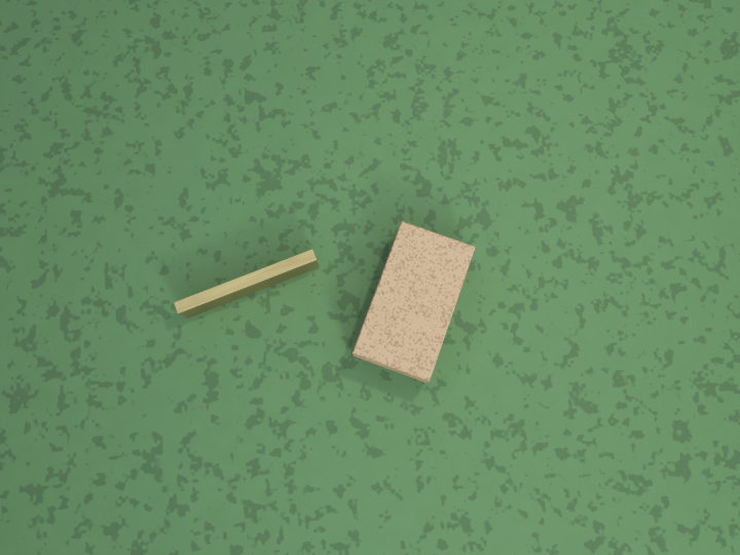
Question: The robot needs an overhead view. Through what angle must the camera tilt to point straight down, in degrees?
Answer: about 13 degrees

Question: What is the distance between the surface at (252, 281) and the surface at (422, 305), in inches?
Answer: about 5.0in

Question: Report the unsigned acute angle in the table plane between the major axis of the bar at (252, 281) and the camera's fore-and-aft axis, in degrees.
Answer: about 69 degrees

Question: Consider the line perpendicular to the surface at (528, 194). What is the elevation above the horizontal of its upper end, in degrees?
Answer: about 90 degrees

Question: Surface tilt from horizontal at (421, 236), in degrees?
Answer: about 0 degrees

